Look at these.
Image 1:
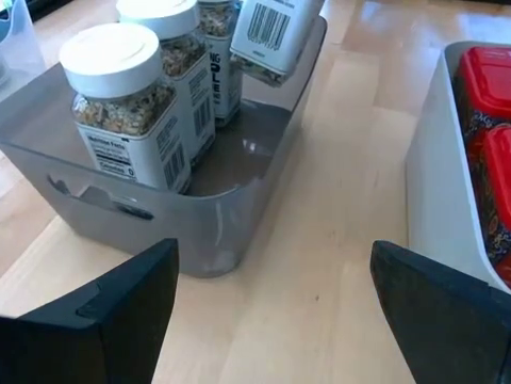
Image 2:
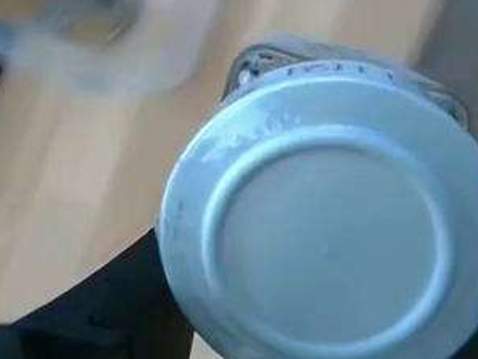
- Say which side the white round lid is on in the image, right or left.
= right
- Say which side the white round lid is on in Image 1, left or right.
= left
